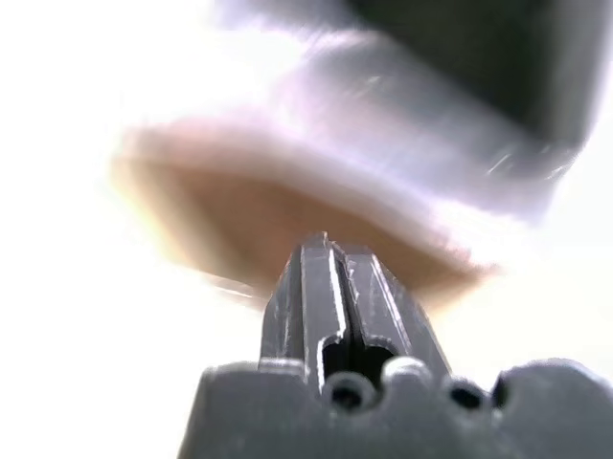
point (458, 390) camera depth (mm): 48
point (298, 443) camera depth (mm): 41
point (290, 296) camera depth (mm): 69
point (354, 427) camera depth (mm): 42
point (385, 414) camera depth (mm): 45
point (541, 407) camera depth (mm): 42
